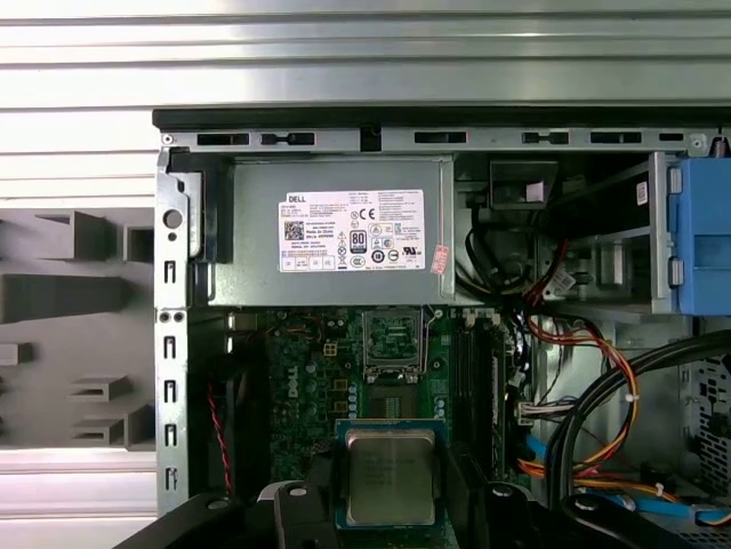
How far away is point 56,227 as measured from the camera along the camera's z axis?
393 millimetres

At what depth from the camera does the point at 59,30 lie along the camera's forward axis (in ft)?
1.319

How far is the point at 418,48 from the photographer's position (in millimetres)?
403

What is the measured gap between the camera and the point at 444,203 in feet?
0.793

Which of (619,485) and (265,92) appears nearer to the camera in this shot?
(619,485)

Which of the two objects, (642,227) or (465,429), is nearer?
(642,227)

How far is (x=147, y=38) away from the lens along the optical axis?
402 millimetres

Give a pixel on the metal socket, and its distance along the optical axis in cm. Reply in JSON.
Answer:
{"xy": [391, 344], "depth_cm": 38.2}

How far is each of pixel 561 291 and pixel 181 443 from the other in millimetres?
312

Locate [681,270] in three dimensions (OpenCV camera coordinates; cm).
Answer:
(16.6, -0.5, 23.5)

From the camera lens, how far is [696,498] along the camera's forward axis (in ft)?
1.138

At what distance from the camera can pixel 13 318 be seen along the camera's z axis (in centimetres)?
26.2

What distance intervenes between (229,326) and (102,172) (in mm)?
194

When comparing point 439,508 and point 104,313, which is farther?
point 104,313

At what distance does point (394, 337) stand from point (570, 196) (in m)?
0.179

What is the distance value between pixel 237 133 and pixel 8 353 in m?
0.313

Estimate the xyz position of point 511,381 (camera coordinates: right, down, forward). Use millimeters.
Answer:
(118, 83, 368)

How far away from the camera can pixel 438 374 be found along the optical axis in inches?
15.05
